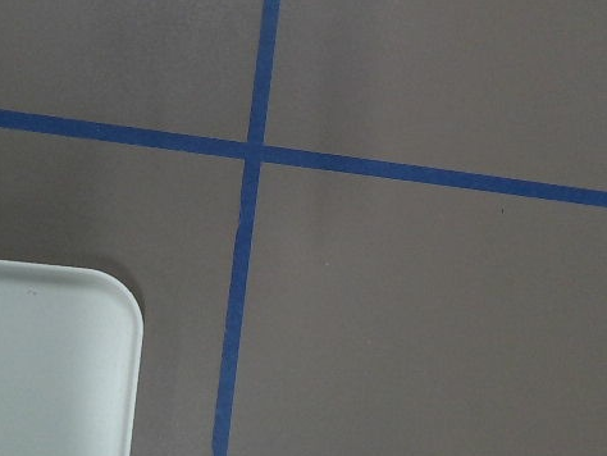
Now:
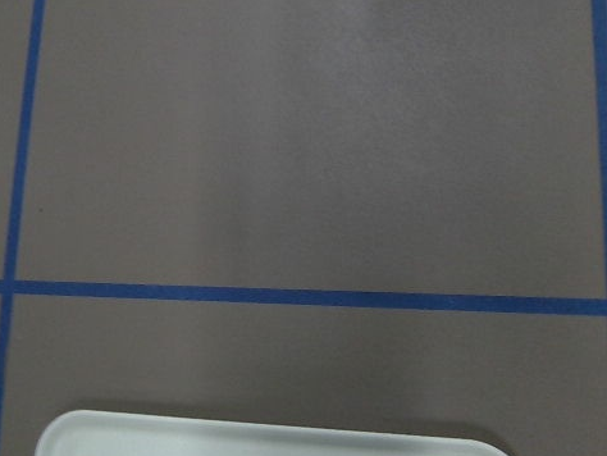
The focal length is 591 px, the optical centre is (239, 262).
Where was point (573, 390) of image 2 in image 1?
[201, 227]
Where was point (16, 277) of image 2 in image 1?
out of view
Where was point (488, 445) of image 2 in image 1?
[113, 274]
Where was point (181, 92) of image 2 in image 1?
out of view
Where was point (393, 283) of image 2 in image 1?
[39, 99]
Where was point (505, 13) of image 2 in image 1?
out of view
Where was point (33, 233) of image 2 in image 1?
out of view
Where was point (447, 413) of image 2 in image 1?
[79, 241]
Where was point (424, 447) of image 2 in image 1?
[49, 274]
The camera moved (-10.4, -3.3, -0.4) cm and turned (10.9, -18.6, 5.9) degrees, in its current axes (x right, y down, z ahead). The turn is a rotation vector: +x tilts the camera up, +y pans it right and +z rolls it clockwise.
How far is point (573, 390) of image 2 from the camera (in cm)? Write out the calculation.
Match in image 1: (201, 227)
Lens distortion: small
With the camera's turn undone = (201, 227) rotated by (-10.9, 18.6, -5.9) degrees = (400, 335)
Parallax in x = 400 - 573 = -173 px
Pixels from centre = 400 - 239 = 161 px
Depth = (focal length · move right - pixels from centre · move ahead) / parallax = (591 · (-10.4) - 161 · (-0.4)) / (-173) = (-6146.4 - (-64.4)) / (-173) = -6082 / (-173) = 35.2 cm
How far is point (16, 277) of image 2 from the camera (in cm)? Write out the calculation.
Match in image 1: out of view, so can't triangulate
Depth ≈ 44.0 cm
